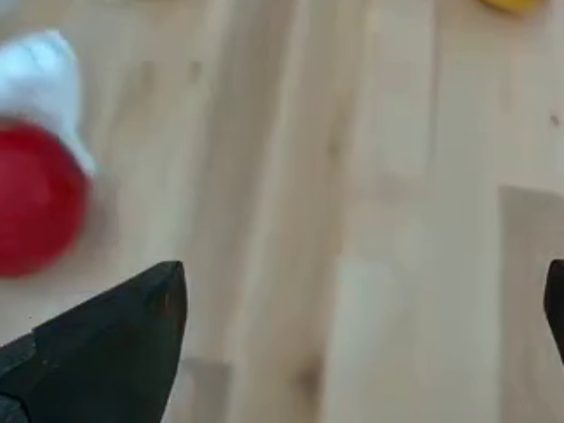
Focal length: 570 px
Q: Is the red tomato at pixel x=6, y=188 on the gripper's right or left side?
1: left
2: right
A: 1
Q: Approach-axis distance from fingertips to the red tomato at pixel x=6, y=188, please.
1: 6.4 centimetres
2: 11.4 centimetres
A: 2
